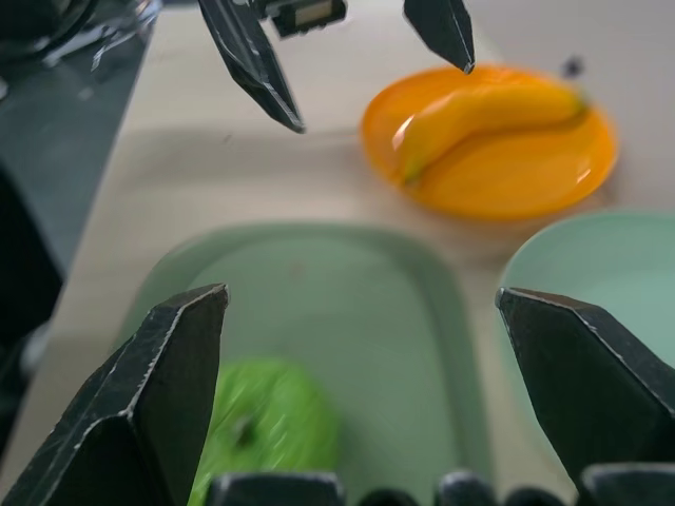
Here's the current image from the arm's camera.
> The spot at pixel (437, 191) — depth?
30.0 cm
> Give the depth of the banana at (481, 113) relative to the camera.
33.1 cm
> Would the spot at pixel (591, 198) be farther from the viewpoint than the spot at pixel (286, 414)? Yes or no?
yes
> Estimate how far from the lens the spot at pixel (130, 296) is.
26.5 cm
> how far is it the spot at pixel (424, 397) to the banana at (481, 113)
23.1 cm
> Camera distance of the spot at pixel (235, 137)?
37.0 cm
